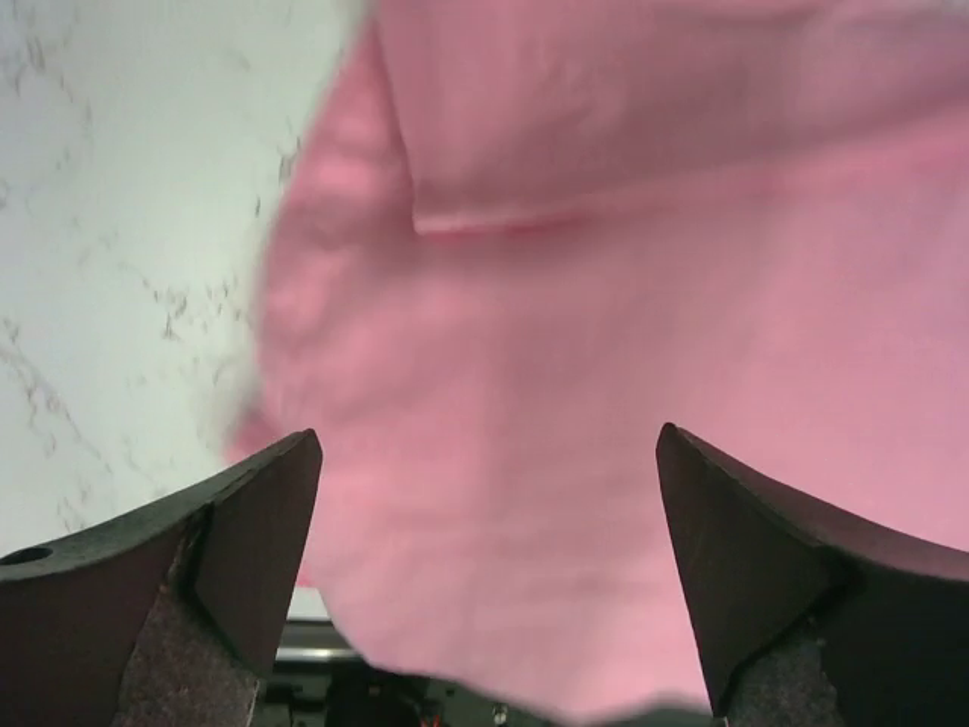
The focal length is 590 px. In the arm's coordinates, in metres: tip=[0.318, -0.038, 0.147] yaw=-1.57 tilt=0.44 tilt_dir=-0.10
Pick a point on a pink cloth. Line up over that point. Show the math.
Pink cloth: at (694, 205)
Where the gripper would land: (474, 281)
Offset right in the picture ~ 0.097 m
Offset up in the picture ~ 0.033 m
Picture right, in the arm's axes = (cos(yaw), sin(yaw)) = (cos(-1.57), sin(-1.57)) = (0.001, -1.000)
Picture up, in the arm's axes = (-sin(yaw), cos(yaw)) = (1.000, 0.001)
Move = offset right * picture right + offset up * picture up = 0.097 * (0.001, -1.000) + 0.033 * (1.000, 0.001) = (0.033, -0.097) m
New position = tip + move = (0.318, -0.038) + (0.033, -0.097) = (0.351, -0.135) m
Length of the move = sqrt(0.033**2 + (-0.097)**2) = 0.102 m
Lined up before the move (within 0.02 m)? 0.102 >= 0.02, so no
